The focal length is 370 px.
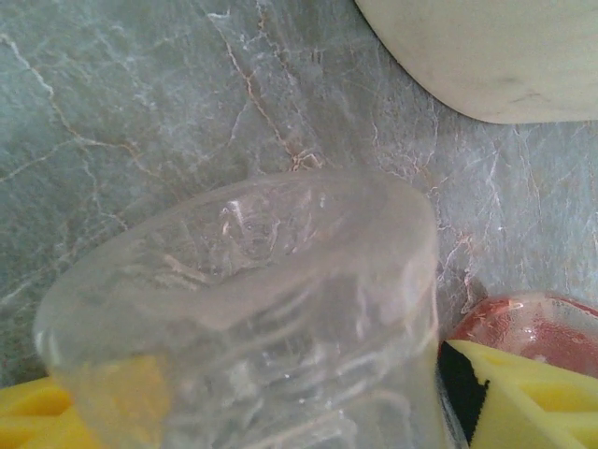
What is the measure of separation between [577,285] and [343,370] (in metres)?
0.199

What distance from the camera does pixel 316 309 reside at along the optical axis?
104 mm

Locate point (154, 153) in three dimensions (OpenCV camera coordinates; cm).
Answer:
(-3.4, -1.7, 8.8)

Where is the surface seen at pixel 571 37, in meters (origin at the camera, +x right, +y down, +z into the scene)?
(0.064, -0.043, 0.084)

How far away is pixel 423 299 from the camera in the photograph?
0.137 meters

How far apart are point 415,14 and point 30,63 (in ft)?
0.313

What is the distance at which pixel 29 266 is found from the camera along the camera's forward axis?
0.077 metres

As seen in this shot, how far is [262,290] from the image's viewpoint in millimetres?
96

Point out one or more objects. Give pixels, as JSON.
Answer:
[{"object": "clear bottle", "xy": [262, 309]}]

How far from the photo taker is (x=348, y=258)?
0.111 m

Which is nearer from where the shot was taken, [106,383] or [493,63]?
[106,383]

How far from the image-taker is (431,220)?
144 millimetres

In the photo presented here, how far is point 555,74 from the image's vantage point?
9.7cm

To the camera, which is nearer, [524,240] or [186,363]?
[186,363]

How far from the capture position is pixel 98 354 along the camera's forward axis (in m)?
0.078

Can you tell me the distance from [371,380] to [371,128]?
0.082 m

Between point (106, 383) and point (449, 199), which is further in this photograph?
point (449, 199)

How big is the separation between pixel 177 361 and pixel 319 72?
0.088 meters
